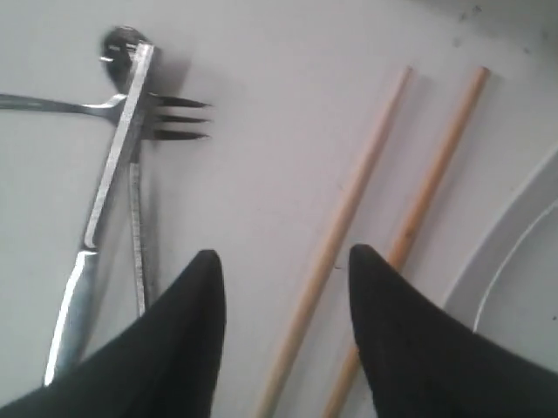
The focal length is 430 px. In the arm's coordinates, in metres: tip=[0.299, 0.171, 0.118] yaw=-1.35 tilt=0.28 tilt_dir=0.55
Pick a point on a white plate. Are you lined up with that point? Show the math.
White plate: pixel (504, 295)
Going straight down, the gripper lands at: (292, 233)
Offset right in the picture ≈ 0.110 m
Offset up in the picture ≈ -0.028 m
Picture right, in the arm's axes = (cos(yaw), sin(yaw)) = (cos(-1.35), sin(-1.35)) = (0.219, -0.976)
Picture up, in the arm's axes = (-sin(yaw), cos(yaw)) = (0.976, 0.219)
Move = offset right × picture right + offset up × picture up = 0.110 × (0.219, -0.976) + (-0.028) × (0.976, 0.219) = (-0.003, -0.113) m
New position = tip + move = (0.299, 0.171) + (-0.003, -0.113) = (0.296, 0.058) m
Distance to move = √((-0.003)² + (-0.113)²) = 0.113 m
Lined up (within 0.02 m)? 0.113 ≥ 0.02, so no
